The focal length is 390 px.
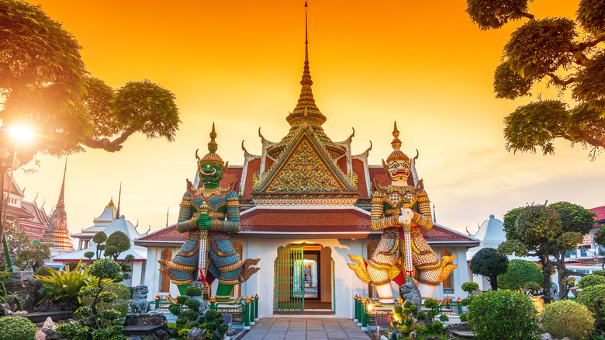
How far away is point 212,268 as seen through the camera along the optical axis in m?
9.91

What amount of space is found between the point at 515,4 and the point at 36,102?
10228 mm

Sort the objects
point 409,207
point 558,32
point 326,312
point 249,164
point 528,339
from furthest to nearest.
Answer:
point 249,164 > point 326,312 > point 409,207 > point 558,32 > point 528,339

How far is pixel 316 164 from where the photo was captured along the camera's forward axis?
1370 cm

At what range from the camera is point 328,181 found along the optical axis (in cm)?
1345

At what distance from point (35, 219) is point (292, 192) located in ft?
102

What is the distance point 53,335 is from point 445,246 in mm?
11141

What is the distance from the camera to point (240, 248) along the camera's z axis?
13141 millimetres

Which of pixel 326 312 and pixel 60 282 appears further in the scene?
pixel 326 312

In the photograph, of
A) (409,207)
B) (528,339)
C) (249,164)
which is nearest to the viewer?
(528,339)

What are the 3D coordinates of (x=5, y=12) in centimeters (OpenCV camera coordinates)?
(-535, -285, 700)

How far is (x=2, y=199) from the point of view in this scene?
24.8ft

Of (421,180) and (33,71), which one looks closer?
(33,71)

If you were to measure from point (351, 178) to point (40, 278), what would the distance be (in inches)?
403

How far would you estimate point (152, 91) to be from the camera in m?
11.4

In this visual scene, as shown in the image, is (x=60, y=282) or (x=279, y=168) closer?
(x=60, y=282)

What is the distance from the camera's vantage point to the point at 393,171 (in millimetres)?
10008

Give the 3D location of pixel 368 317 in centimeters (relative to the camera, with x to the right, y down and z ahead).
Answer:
(158, 351, 923)

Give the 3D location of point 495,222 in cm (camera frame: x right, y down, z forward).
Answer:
(977, 265, 1967)

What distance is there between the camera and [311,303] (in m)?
14.9

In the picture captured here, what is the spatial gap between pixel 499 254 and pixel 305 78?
37.8 feet

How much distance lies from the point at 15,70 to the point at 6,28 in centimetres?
81

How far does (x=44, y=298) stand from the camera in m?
7.57
